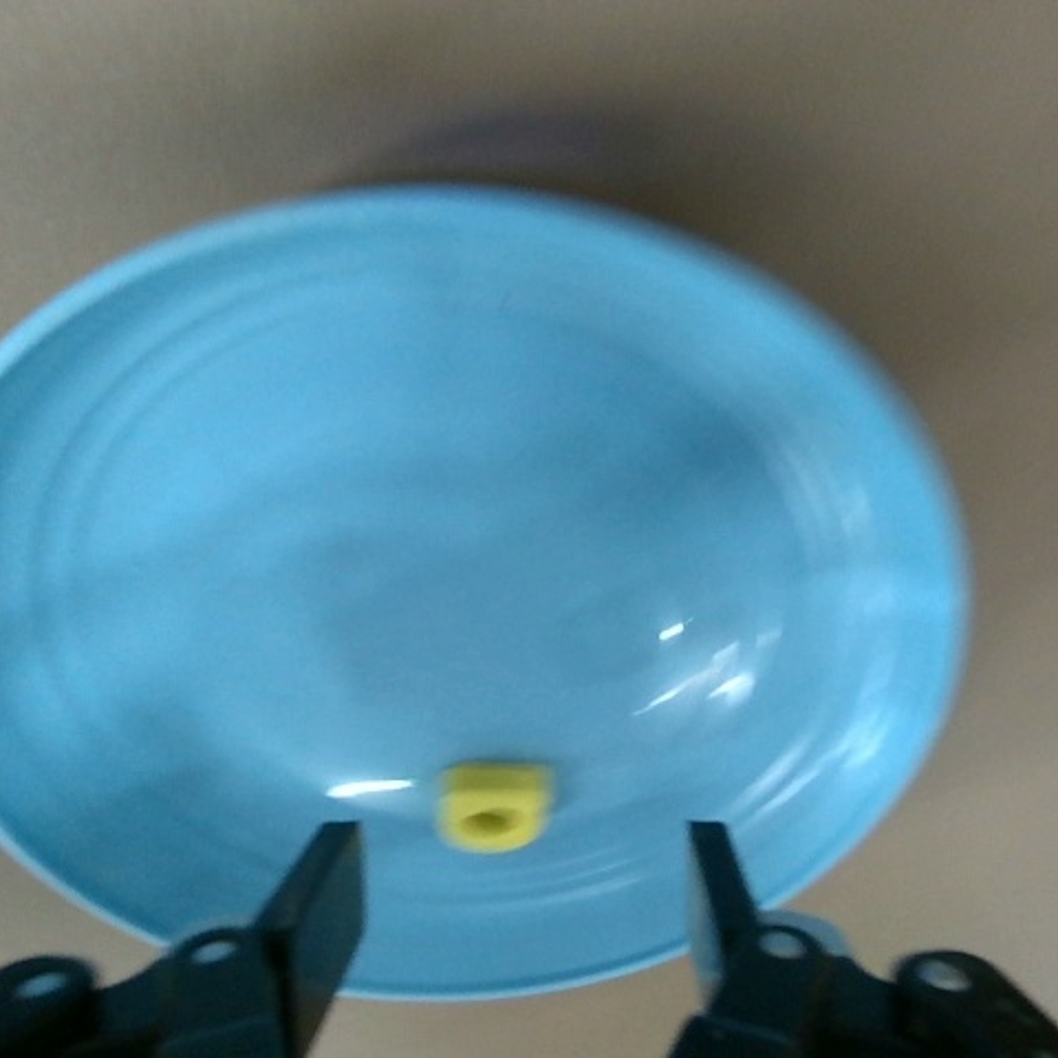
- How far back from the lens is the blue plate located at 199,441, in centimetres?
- 15.2cm from the camera.
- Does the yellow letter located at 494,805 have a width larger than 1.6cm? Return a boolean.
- true
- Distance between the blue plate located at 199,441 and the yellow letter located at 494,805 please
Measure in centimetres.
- It comes to 10.6cm.
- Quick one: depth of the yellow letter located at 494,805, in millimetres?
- Looks like 201mm.
